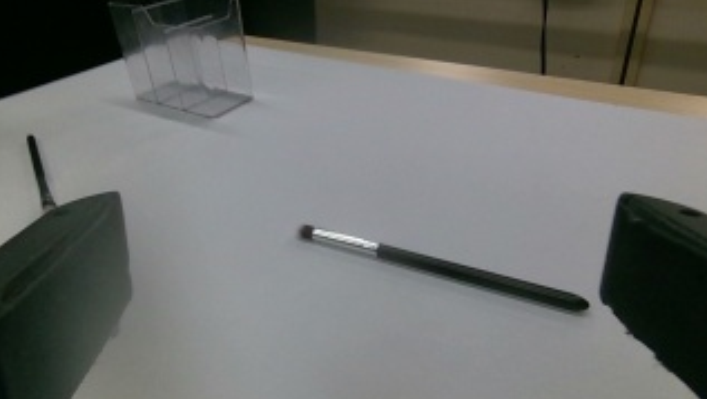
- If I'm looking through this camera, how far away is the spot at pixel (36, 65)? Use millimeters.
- 833 millimeters
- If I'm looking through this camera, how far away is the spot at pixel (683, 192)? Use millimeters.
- 303 millimeters
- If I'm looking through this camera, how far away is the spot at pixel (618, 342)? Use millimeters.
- 216 millimeters
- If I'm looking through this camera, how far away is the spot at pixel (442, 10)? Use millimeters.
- 1556 millimeters
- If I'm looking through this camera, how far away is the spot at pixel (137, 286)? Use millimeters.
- 259 millimeters
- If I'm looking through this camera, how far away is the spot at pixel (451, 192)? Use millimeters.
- 317 millimeters
